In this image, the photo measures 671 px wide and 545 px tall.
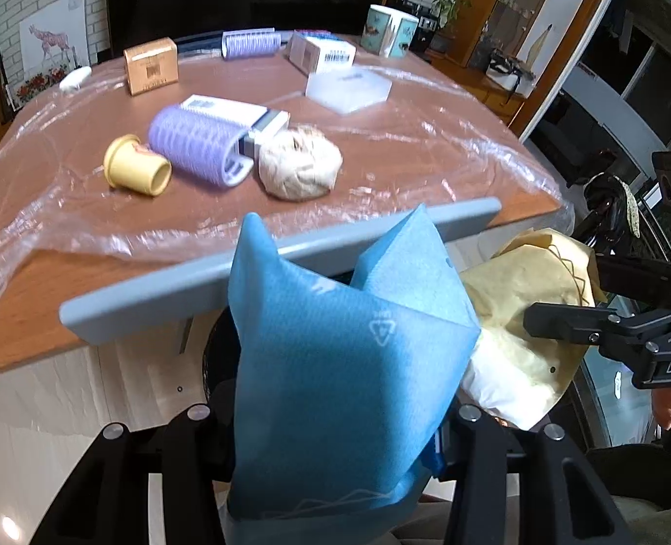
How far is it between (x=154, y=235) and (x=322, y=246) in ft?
0.300

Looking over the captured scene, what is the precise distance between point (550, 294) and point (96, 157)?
328mm

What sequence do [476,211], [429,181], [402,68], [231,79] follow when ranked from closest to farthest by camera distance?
[476,211], [429,181], [231,79], [402,68]

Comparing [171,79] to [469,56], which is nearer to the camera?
[171,79]

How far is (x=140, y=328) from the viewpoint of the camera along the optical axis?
13.6cm

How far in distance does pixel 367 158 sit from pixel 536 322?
17.3cm

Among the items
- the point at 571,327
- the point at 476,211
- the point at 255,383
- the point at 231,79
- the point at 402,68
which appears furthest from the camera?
the point at 402,68

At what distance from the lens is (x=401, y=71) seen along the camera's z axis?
14.54 inches

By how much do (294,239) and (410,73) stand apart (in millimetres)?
390

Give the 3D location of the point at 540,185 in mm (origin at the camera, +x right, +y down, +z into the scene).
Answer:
(247, -108, 290)

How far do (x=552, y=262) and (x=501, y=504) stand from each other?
4.51 inches

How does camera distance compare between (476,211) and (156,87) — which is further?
(156,87)

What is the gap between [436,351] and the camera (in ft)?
0.206

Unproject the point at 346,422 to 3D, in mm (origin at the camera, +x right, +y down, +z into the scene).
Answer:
(2, 31, 57)

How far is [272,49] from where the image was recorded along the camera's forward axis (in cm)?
30.6

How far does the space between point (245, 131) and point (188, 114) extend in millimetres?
46

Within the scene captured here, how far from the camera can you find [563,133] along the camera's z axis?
2.256m

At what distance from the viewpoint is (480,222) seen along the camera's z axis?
0.213 m

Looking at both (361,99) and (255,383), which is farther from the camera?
(361,99)

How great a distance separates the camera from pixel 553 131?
2226 millimetres

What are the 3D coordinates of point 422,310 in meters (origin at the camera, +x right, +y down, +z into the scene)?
(0.022, 0.010, 0.074)

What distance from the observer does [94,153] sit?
18.0cm

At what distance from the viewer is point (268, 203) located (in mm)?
185
